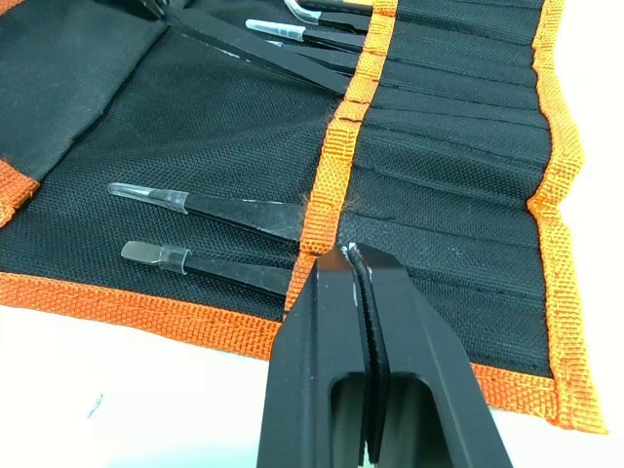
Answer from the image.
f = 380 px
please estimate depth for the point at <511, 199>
120 millimeters.

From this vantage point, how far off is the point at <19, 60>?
138 millimeters.

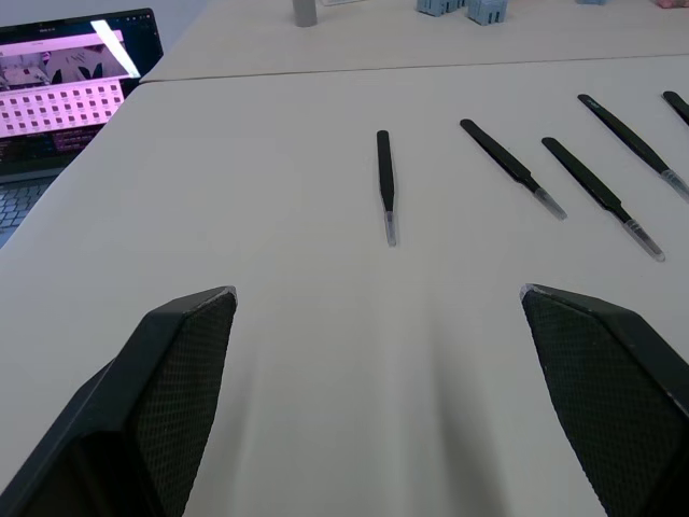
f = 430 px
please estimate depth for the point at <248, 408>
148 millimeters.

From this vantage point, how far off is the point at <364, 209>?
222 millimeters.

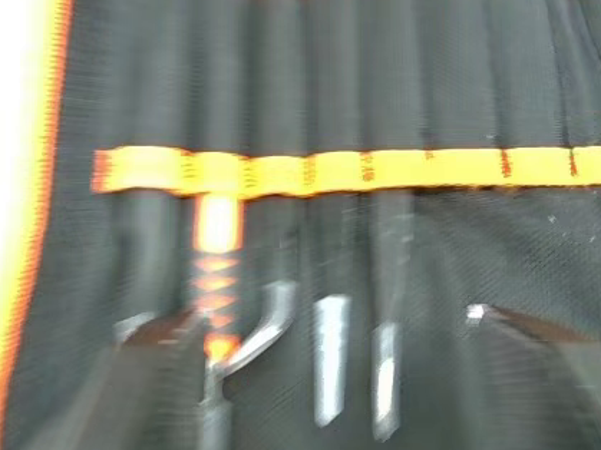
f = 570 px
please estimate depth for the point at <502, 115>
155 millimeters.

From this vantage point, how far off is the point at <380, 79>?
161 millimeters.

